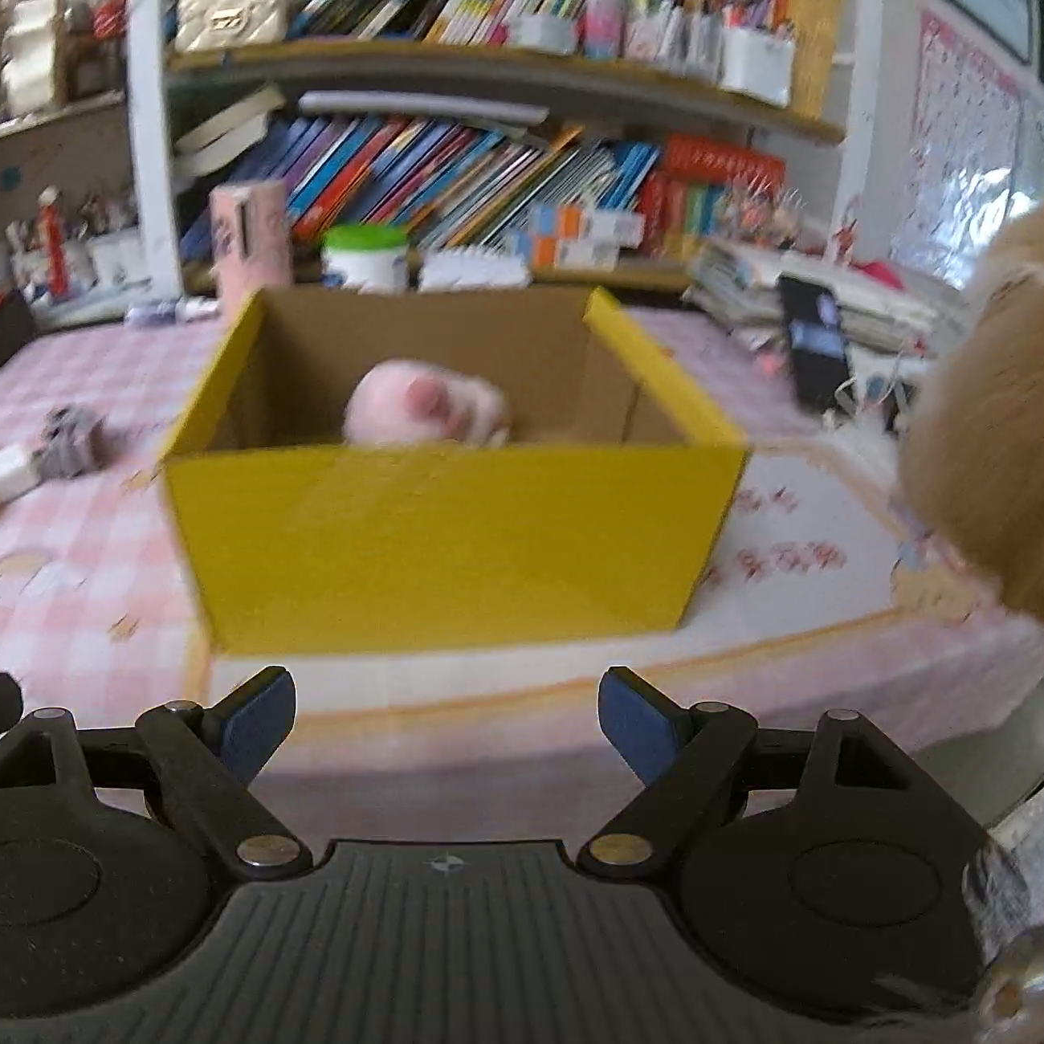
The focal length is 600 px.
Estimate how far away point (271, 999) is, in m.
0.036
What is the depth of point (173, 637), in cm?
28.5
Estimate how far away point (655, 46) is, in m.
0.505
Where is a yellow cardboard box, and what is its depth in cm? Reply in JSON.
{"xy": [587, 527], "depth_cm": 24.2}
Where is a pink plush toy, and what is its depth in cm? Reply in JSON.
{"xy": [405, 404], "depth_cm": 33.6}
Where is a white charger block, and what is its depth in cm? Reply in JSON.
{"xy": [3, 476], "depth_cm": 35.4}
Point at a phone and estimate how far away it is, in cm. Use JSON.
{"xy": [810, 309], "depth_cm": 51.4}
